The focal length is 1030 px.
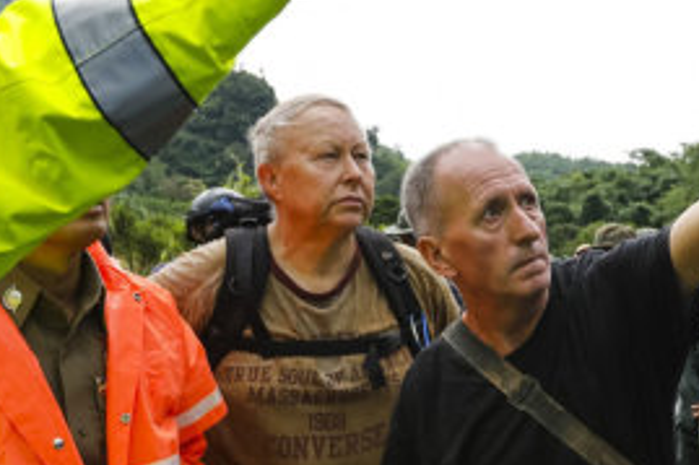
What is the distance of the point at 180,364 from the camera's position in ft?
8.94

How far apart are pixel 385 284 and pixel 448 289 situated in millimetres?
319

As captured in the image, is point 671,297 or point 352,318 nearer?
point 671,297

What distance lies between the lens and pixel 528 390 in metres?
2.55

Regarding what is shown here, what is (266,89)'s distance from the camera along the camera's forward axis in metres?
78.3

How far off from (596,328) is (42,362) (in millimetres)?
1373

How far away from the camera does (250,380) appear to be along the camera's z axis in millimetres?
3097

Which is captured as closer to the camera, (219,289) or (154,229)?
(219,289)

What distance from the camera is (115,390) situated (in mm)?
2455

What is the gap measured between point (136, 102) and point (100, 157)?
74 mm

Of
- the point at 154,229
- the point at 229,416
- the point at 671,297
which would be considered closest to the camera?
the point at 671,297

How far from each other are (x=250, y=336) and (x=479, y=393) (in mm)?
839

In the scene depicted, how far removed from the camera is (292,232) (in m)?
3.34

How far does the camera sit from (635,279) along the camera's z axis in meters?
2.55

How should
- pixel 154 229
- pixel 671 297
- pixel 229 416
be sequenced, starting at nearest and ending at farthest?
pixel 671 297 → pixel 229 416 → pixel 154 229

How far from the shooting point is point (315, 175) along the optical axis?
329 centimetres

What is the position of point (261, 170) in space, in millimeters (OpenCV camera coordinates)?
(-289, -207, 3491)

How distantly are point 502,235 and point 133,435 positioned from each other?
3.40 feet

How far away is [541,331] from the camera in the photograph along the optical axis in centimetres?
266

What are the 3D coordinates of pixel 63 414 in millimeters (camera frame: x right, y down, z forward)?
(-658, 424, 2438)

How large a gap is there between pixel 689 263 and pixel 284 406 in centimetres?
131

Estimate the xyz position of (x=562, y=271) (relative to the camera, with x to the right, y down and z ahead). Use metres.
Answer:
(0.59, 0.11, 2.79)

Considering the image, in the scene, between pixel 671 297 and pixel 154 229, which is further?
pixel 154 229
